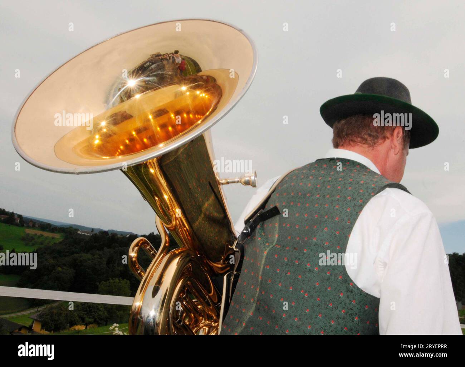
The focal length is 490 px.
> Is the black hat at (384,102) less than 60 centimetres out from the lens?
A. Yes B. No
B
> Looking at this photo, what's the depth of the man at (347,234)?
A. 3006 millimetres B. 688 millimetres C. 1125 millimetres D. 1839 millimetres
C
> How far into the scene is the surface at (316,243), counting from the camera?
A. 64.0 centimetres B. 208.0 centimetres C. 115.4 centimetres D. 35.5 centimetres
C
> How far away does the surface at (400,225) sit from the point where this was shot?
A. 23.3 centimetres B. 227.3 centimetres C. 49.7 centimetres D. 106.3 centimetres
D
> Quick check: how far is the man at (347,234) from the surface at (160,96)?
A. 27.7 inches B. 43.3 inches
A
